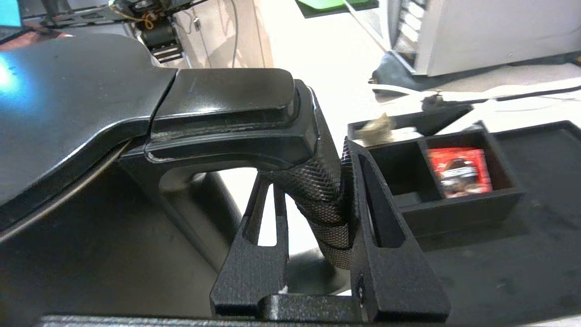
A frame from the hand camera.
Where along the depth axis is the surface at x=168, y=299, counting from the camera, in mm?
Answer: 116 mm.
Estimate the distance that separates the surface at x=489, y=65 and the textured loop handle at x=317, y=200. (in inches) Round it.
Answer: 23 in.
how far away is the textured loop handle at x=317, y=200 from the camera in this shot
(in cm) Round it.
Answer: 10 cm.
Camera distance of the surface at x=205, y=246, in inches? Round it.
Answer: 5 in.
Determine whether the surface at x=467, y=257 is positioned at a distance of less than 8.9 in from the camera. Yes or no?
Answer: No.
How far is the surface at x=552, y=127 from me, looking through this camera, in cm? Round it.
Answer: 43 cm.
